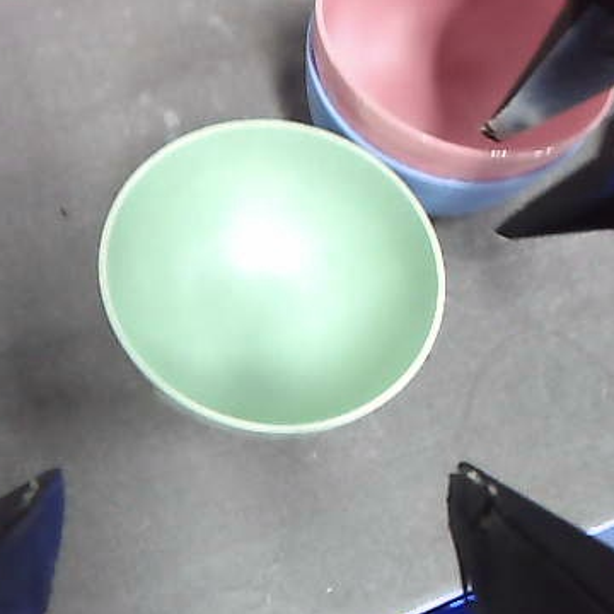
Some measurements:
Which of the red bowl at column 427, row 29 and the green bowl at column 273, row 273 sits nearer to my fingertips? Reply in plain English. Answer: It's the green bowl.
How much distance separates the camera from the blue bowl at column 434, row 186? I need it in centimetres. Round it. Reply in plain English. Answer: About 36 cm.
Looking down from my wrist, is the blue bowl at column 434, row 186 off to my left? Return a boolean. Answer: False
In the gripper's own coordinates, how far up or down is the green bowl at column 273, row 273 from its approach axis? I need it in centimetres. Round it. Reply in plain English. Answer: Move 4 cm down.
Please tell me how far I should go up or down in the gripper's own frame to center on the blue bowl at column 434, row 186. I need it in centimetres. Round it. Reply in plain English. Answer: Around 1 cm up, I think.
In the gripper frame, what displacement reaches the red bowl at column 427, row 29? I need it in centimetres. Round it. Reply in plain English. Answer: It's 9 cm right, 8 cm up and 35 cm forward in the gripper's frame.
